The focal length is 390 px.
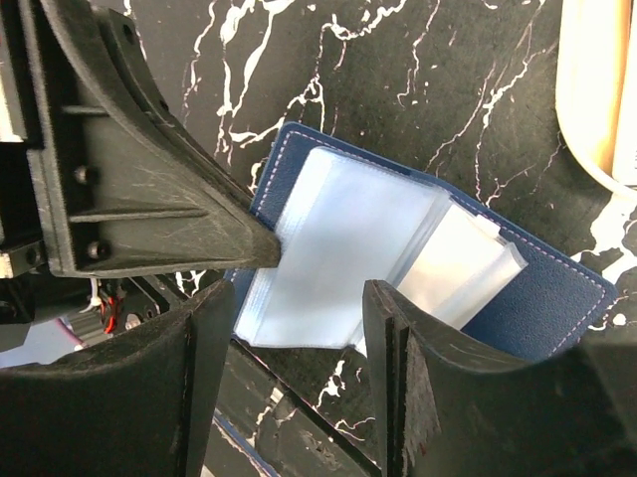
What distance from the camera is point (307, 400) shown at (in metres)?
0.25

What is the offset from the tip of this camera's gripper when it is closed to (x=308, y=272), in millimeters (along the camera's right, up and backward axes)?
(3, 4, -19)

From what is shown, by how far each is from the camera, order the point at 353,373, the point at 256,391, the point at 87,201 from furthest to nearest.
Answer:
the point at 256,391
the point at 353,373
the point at 87,201

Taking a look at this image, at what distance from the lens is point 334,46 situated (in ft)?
0.64

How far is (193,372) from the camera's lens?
0.10 m

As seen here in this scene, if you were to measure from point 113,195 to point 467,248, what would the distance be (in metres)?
0.14

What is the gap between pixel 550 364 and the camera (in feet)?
0.14

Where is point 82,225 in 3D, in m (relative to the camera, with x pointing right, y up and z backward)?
(-0.090, 0.007, -0.147)

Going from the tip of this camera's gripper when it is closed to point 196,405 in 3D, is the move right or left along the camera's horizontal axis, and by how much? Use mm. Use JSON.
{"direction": "left", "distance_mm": 23}

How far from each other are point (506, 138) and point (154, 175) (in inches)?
5.61

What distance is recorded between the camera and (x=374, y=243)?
0.546 feet

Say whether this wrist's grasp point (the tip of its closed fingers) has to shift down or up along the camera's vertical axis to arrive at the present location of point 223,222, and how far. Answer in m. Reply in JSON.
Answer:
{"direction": "up", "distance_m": 0.025}

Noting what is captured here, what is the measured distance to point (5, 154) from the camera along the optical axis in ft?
0.43

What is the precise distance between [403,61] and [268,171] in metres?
0.09

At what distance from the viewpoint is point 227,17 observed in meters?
0.23

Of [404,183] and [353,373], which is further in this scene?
[353,373]

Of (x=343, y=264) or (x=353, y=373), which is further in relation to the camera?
(x=353, y=373)

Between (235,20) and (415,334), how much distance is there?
216mm

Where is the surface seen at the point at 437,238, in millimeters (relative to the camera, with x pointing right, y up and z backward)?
(48, 2, -160)

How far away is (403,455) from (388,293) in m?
0.05

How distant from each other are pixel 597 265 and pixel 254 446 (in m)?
0.25

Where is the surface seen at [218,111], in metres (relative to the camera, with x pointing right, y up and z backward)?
(-0.063, 0.082, -0.245)

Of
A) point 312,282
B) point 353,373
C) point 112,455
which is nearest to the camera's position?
point 112,455

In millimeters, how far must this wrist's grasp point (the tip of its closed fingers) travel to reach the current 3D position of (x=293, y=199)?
34

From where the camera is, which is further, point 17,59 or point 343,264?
point 343,264

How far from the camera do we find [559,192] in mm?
155

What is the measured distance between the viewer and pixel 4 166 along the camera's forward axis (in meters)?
0.13
